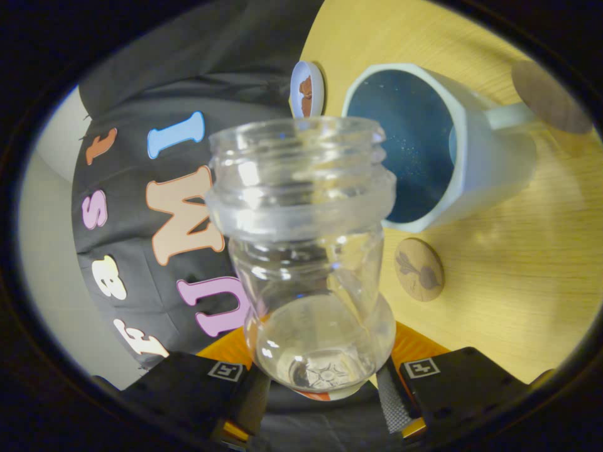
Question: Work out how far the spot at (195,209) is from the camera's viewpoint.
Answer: Depth: 675 millimeters.

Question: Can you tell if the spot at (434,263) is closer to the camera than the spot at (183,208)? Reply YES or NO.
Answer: YES.

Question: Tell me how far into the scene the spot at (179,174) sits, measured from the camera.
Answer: Roughly 666 millimeters.

